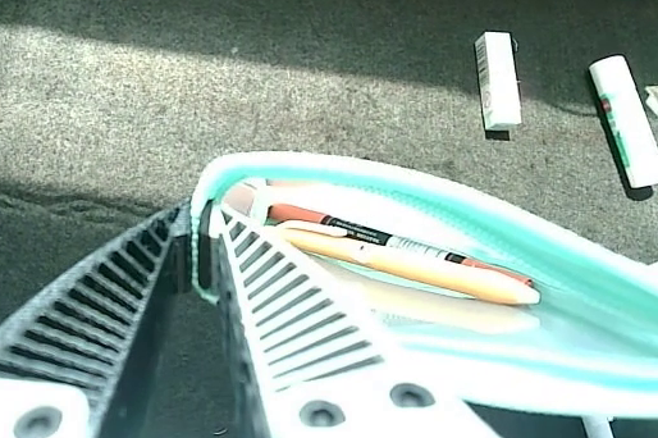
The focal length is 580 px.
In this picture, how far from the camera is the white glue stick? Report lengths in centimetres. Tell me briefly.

33.6 cm from the camera.

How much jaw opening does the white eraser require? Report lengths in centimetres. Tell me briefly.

I'd say 2.2 cm.

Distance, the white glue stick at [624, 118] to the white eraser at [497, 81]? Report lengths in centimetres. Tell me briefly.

Somewhere around 7.6 cm.

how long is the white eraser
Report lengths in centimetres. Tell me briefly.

I'd guess 6.2 cm.

